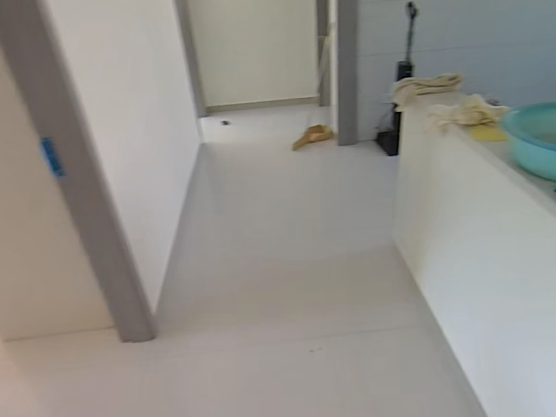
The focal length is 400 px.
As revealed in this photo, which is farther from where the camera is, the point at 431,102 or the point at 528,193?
the point at 431,102

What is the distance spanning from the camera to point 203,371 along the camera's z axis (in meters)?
1.96

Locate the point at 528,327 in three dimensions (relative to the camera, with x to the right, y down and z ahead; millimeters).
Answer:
(695, 330, 1097)

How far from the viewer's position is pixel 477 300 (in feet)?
4.46

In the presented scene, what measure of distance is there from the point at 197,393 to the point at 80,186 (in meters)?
1.11

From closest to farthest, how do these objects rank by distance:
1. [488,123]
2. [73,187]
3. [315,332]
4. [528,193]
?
1. [528,193]
2. [488,123]
3. [73,187]
4. [315,332]

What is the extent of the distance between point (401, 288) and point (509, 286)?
1.759 feet

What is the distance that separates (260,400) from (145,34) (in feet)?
5.92

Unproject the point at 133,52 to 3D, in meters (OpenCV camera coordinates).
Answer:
(-0.676, -0.733, 1.896)

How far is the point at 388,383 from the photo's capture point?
157.8cm

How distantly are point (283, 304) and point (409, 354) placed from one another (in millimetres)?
625

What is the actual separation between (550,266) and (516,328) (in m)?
0.26

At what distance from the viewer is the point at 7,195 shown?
172.6 centimetres

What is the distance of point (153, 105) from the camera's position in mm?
2049

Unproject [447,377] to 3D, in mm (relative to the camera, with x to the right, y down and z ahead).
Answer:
(629, 626, 1477)

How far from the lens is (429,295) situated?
5.491 ft

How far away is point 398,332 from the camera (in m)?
1.62

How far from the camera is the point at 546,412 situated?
1051mm

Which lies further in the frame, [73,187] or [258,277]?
[258,277]

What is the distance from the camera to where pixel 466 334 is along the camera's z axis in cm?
142.8

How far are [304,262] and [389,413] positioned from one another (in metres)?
0.72

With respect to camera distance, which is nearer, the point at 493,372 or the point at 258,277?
the point at 493,372

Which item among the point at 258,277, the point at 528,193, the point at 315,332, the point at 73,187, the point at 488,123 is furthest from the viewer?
the point at 258,277
